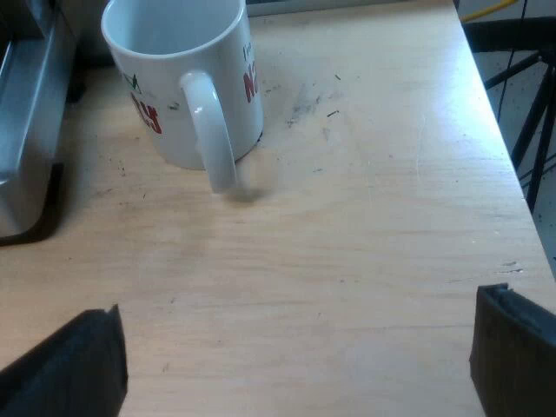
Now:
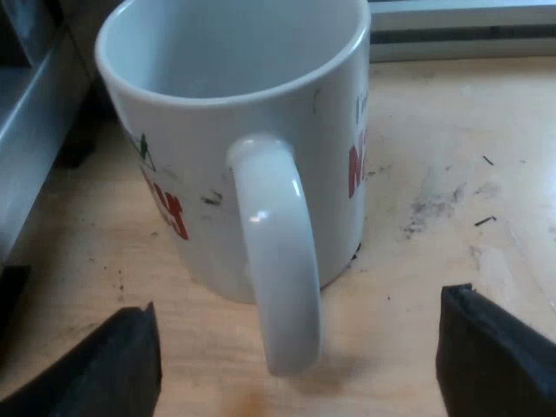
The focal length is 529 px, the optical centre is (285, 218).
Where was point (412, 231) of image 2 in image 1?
[291, 123]
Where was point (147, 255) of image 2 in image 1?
[135, 151]
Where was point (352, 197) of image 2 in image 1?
[250, 103]
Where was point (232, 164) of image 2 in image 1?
[182, 86]
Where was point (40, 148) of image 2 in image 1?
[58, 90]
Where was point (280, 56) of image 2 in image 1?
[202, 22]
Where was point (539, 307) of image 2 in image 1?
[356, 155]
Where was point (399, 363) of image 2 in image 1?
[283, 190]
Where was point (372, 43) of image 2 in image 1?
[266, 2]
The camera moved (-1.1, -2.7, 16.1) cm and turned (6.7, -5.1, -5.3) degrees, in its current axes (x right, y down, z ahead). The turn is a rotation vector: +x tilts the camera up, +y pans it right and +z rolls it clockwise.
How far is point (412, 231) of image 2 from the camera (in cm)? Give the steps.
Same point in image 1: (291, 123)
Lens distortion: small
Corrected for the turn = (291, 123) rotated by (-6.7, 5.1, 5.3) degrees = (344, 189)
Disparity in x = 344 - 412 = -68 px
Pixels from centre = 344 - 285 = 59 px
Depth = (focal length * move right - pixels from centre * move ahead) / disparity = (529 * (-1.1) - 59 * 16.1) / (-68) = (-581.9 - 949.9) / (-68) = -1531.8 / (-68) = 22.5 cm
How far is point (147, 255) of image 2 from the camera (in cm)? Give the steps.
Same point in image 1: (135, 151)
Lens distortion: small
Corrected for the turn = (135, 151) rotated by (-6.7, 5.1, 5.3) degrees = (190, 203)
Disparity in y = 203 - 255 = -52 px
Pixels from centre = 203 - 218 = -15 px
Depth = (focal length * move down - pixels from centre * move ahead) / disparity = (529 * (-2.7) - (-15) * 16.1) / (-52) = (-1428.3 - (-241.5)) / (-52) = -1186.8 / (-52) = 22.8 cm
